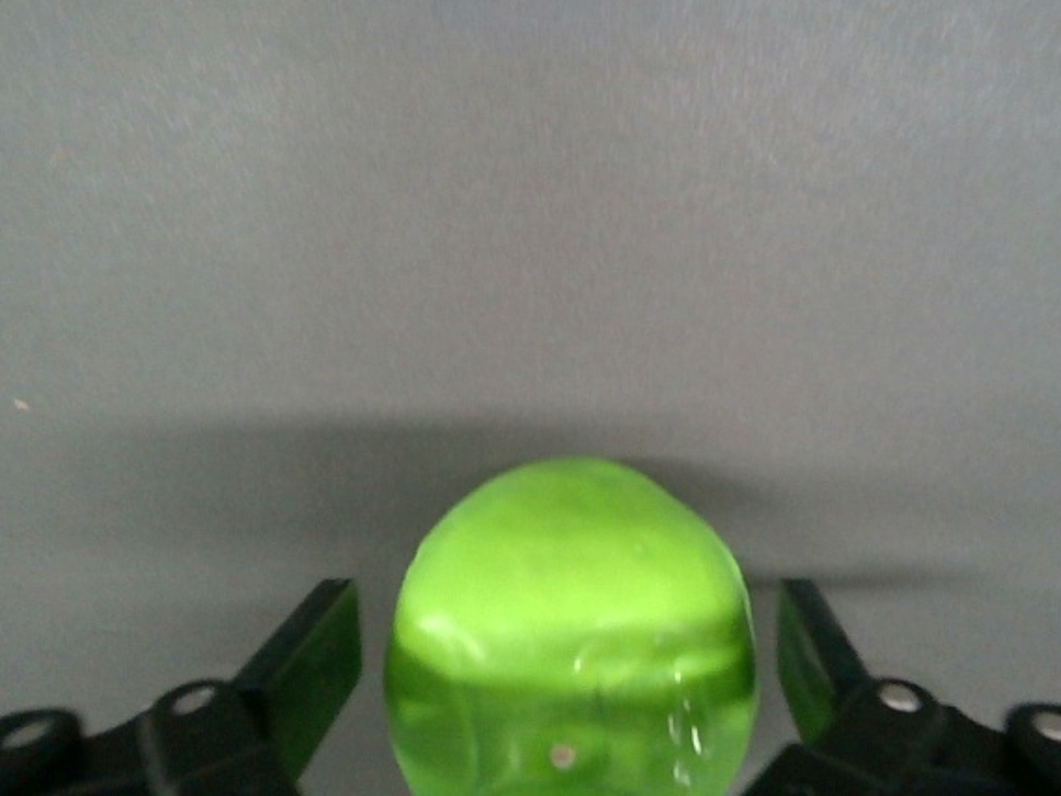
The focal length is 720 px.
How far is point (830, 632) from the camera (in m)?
0.125
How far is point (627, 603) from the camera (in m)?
0.117
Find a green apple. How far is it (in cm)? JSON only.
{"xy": [569, 657], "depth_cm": 11.4}
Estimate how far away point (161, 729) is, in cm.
10.1
